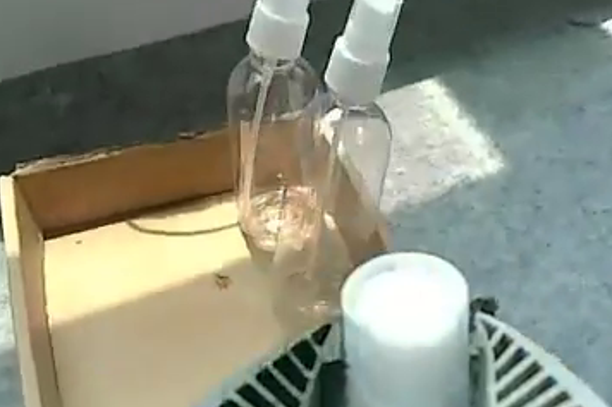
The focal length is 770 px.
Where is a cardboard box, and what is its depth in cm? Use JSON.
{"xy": [140, 292], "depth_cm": 35.6}
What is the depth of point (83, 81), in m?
0.451
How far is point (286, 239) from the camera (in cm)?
38.6
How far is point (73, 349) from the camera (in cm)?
33.4
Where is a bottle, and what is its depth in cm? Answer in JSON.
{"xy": [274, 86], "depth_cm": 32.3}
